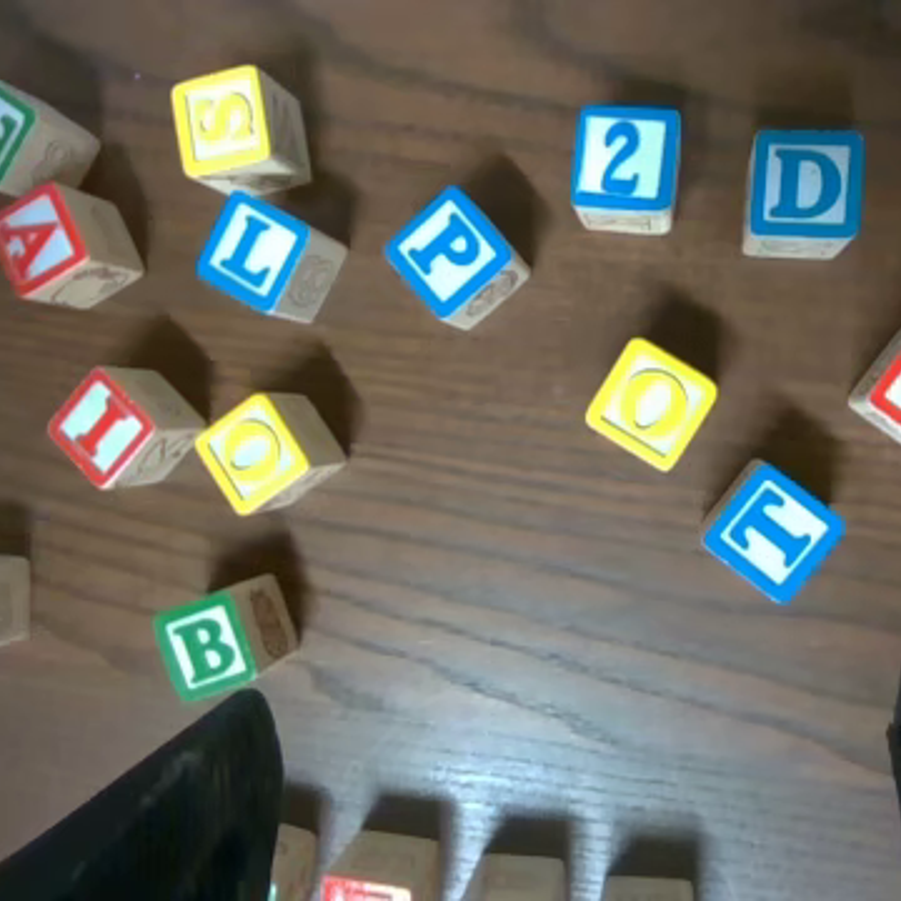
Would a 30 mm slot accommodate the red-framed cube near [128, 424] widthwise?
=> No
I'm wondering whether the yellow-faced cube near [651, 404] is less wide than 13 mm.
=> No
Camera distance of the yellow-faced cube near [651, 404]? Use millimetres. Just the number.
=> 237
